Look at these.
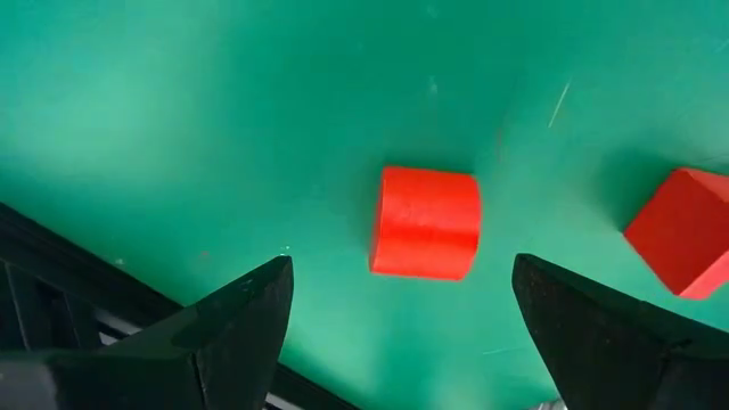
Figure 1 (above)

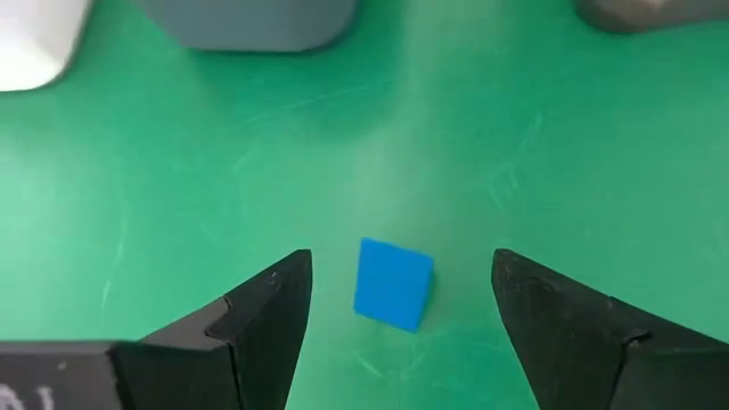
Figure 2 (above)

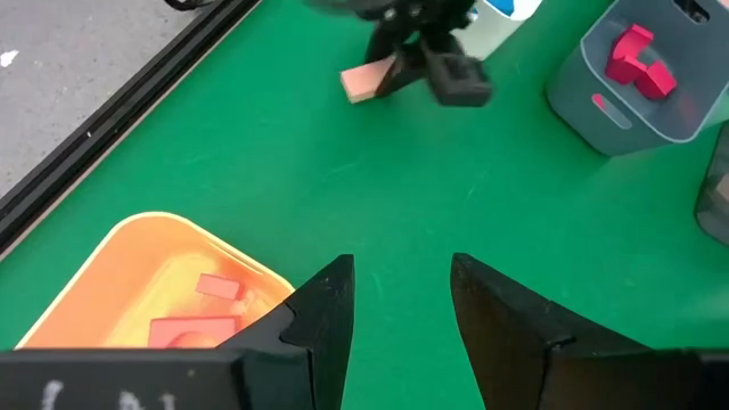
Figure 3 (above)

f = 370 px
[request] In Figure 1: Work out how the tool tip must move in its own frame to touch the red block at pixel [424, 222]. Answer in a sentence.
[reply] In the tool frame, the red block at pixel [424, 222] is offset from the fingertips by 0.006 m to the right, 0.016 m up and 0.001 m back.
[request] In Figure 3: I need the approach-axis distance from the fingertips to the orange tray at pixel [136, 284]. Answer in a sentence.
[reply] Along the gripper's pointing direction, the orange tray at pixel [136, 284] lies ahead of the fingertips by 0.150 m.
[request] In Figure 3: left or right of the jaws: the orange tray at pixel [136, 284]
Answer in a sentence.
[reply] The lateral correction needed for the orange tray at pixel [136, 284] is to the left.
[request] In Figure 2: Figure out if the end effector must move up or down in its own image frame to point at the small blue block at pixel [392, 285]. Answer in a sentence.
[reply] To point straight at the small blue block at pixel [392, 285], the robot's hand shifts in its camera picture down.
